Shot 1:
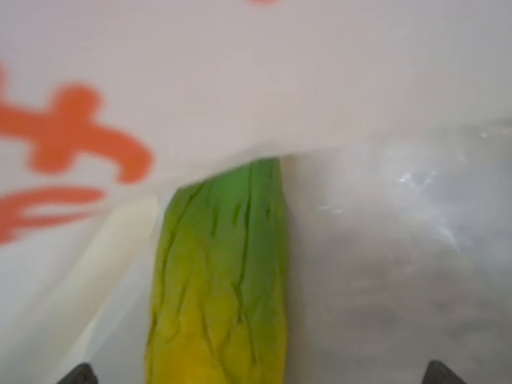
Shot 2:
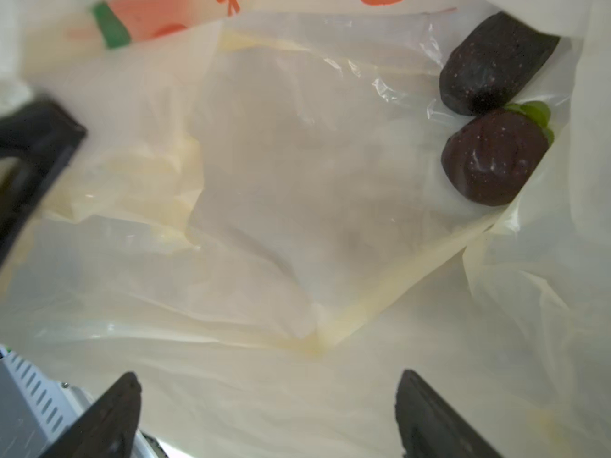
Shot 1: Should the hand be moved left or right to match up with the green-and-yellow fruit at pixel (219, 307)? Left
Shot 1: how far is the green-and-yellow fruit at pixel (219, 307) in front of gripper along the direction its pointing Approx. 2.0cm
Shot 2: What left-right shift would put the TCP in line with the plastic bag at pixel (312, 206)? 4.0cm right
